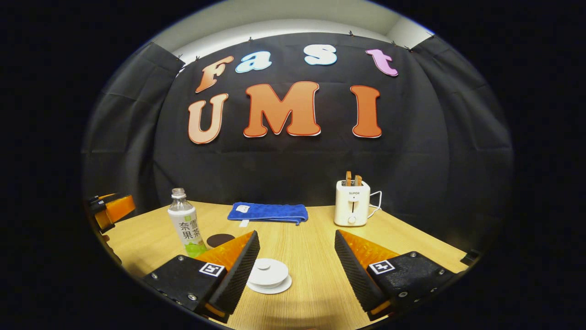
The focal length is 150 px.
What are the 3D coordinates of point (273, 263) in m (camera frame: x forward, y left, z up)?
(0.206, 0.036, -0.188)

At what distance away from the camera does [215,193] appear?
72.9 cm

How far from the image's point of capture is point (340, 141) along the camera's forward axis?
675mm

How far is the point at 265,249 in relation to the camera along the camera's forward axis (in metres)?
0.34

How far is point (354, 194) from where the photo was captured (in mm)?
466

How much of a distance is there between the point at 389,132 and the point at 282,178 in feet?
2.08

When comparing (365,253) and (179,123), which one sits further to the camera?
(179,123)

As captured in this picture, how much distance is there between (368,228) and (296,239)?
10.10 inches

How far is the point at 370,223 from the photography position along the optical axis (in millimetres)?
471

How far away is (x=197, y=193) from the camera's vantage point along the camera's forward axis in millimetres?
723

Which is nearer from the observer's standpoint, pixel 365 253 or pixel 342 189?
pixel 365 253

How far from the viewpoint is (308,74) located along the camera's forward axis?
63.3 cm

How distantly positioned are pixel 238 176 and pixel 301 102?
525 millimetres

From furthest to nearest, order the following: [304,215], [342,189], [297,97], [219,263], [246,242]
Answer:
[297,97], [304,215], [342,189], [246,242], [219,263]

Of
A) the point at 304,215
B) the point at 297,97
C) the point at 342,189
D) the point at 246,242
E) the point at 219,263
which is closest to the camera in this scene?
the point at 219,263

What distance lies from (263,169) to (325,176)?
1.004ft

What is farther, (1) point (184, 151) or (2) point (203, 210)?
(1) point (184, 151)

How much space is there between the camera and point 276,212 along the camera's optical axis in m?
0.57

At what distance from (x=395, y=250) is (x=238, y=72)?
1144 millimetres

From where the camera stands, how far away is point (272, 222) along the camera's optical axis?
0.54m

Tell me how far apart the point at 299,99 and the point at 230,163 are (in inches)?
19.93

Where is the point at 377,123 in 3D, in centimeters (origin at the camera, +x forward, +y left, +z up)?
(64.4, -43.7, 27.0)

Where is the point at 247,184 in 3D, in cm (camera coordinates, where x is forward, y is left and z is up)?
(72.3, 23.7, -9.1)
